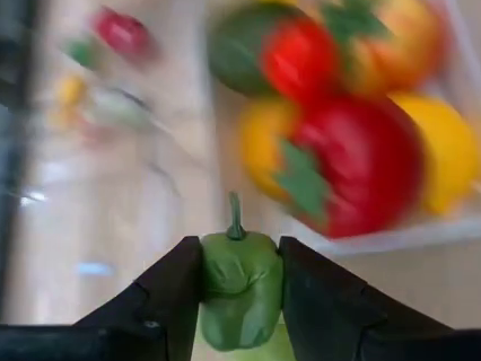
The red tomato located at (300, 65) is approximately 0.033 meters in width.
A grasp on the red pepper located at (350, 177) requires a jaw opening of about 0.055 meters.
